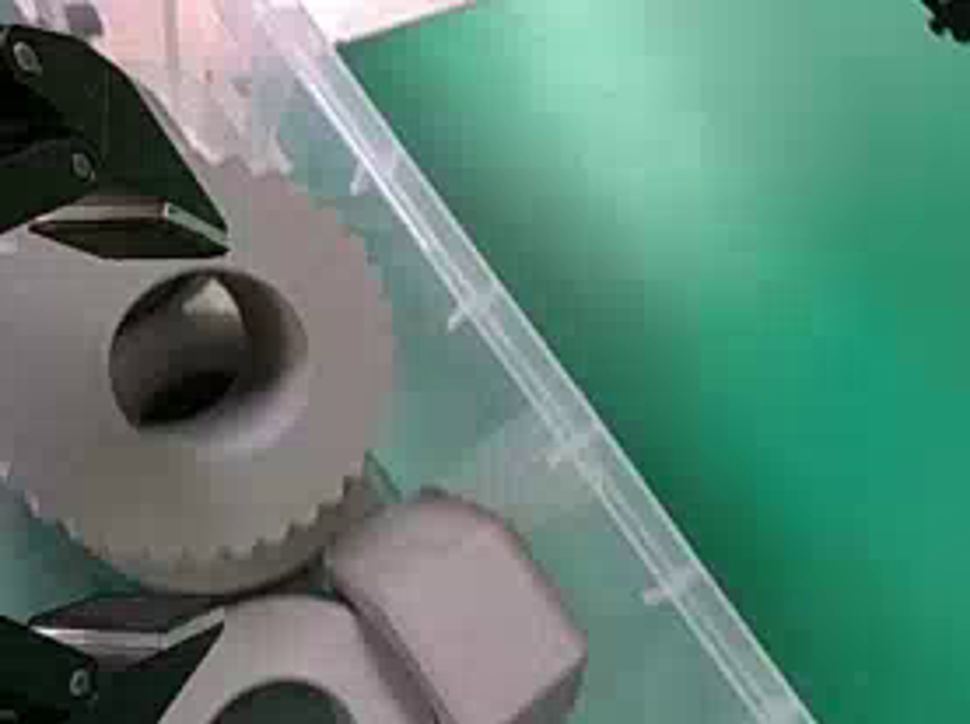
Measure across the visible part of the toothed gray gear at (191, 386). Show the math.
Actual size ≈ 10.3 cm
Edge pixels: (0, 474), (385, 297)
Apparent size = √((385 - 0)² + (474 - 297)²) = 424 px
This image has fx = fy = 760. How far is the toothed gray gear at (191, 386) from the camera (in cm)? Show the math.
Distance from the camera = focal length · actual size / apparent size = 760 · 10.3 / 424 = 18.5 cm
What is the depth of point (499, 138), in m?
0.396
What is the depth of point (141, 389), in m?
0.250
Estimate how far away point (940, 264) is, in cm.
50.4
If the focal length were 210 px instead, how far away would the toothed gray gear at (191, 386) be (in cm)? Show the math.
Distance from the camera = focal length · actual size / apparent size = 210 · 10.3 / 424 = 5.1 cm
